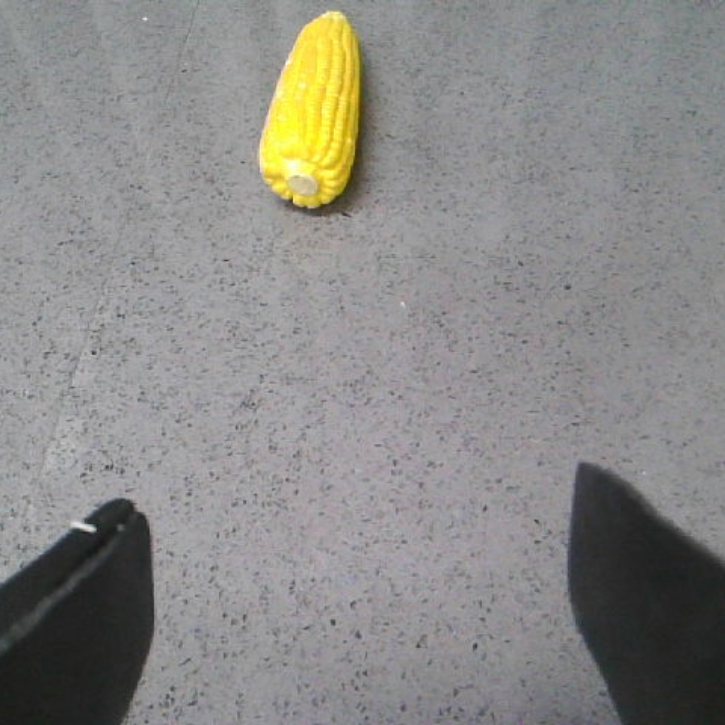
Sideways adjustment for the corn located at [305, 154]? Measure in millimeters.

left 28 millimeters

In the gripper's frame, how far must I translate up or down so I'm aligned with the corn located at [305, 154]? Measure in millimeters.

up 27 millimeters

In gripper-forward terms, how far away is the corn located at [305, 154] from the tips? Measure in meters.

~0.301 meters

